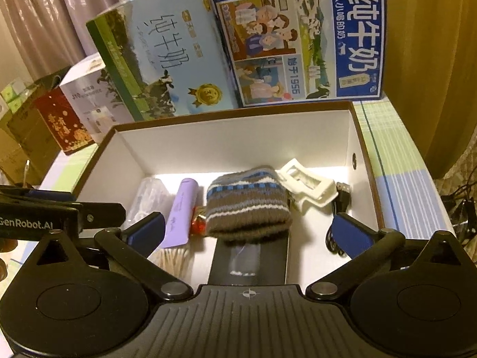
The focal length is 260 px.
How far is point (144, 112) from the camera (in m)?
0.467
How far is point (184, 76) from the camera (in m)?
0.414
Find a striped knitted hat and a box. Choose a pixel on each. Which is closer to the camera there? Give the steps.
Striped knitted hat: at (246, 206), depth ≈ 25.7 cm
Box: at (301, 40), depth ≈ 39.5 cm
Depths: 25.7 < 39.5
Closer: striped knitted hat
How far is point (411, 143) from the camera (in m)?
0.364
